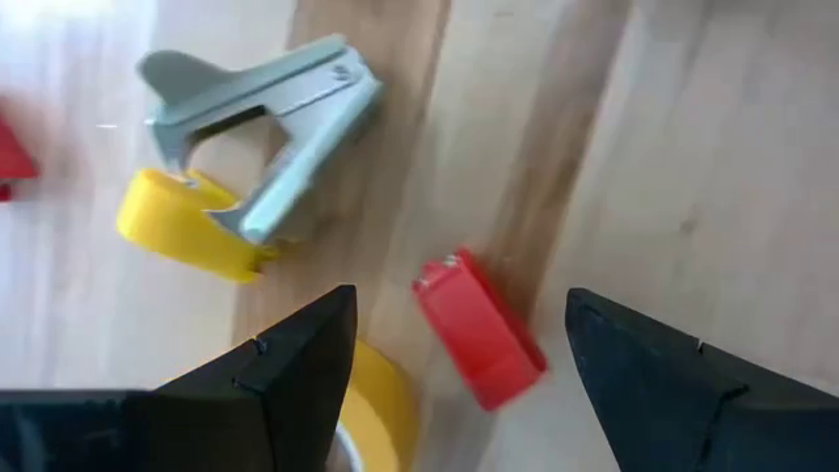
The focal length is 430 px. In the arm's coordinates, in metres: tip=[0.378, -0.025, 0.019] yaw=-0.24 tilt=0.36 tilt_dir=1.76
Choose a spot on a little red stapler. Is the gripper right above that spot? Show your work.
Little red stapler: pixel (479, 332)
Where the gripper would land: (461, 313)
Error right in the picture ≈ 0.005 m
Error up in the picture ≈ -0.002 m
Picture right, in the arm's axes = (cos(yaw), sin(yaw)) = (cos(-0.24), sin(-0.24)) = (0.971, -0.238)
Picture up, in the arm's axes = (-sin(yaw), cos(yaw)) = (0.238, 0.971)
Move = error right × picture right + error up × picture up = 0.005 × (0.971, -0.238) + (-0.002) × (0.238, 0.971) = (0.004, -0.003) m
Target = tip + move = (0.378, -0.025) + (0.004, -0.003) = (0.382, -0.028) m
Distance to move = √(0.004² + (-0.003)²) = 0.005 m
Lined up (within 0.02 m)? 0.005 < 0.02, so yes
